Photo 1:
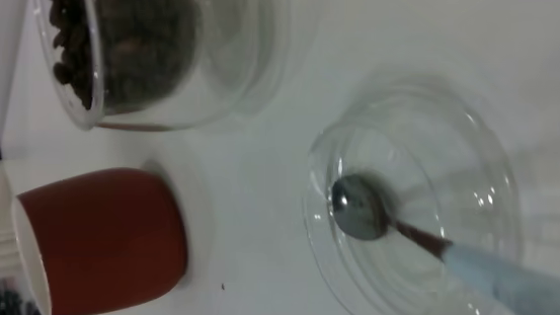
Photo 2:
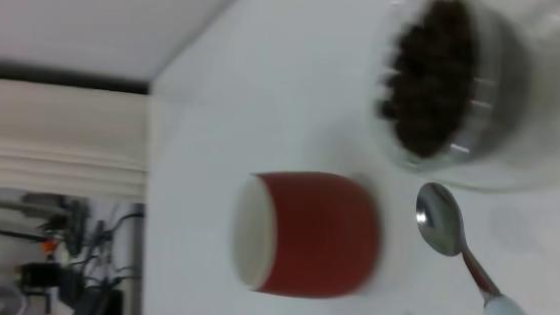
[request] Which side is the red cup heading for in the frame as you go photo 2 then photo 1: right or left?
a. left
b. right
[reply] a
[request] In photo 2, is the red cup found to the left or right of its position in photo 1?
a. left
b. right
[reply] b
